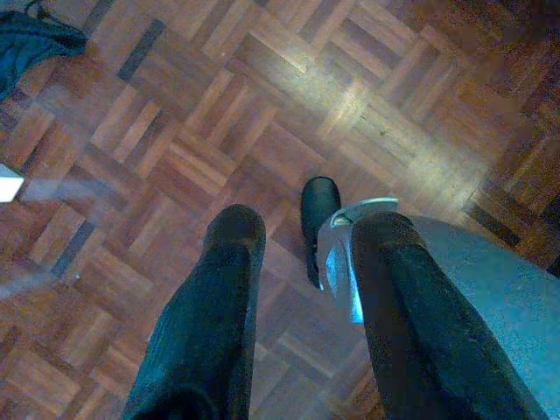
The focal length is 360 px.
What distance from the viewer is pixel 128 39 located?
0.611 metres

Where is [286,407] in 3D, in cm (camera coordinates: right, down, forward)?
(1.2, 37.5, 67.1)

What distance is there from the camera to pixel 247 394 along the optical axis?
6.5cm

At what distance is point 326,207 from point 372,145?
14.1 centimetres

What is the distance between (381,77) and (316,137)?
0.153 metres

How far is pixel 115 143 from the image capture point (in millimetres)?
636

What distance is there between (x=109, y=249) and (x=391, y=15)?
2.158ft

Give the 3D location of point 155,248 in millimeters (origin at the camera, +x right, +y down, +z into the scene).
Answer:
(-234, 68, 658)

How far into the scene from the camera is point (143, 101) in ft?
2.047

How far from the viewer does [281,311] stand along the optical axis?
0.653 meters

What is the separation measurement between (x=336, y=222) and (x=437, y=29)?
1.612 ft

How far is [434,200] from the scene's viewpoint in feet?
2.042

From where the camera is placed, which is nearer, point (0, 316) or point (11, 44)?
point (11, 44)

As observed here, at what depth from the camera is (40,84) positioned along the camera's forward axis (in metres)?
0.624

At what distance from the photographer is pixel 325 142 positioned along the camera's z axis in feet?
2.031

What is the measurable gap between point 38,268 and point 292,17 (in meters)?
0.658

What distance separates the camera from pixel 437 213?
2.047 ft

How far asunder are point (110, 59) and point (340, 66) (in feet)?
1.326

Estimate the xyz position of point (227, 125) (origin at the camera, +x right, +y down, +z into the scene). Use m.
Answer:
(-0.093, -0.153, 0.623)
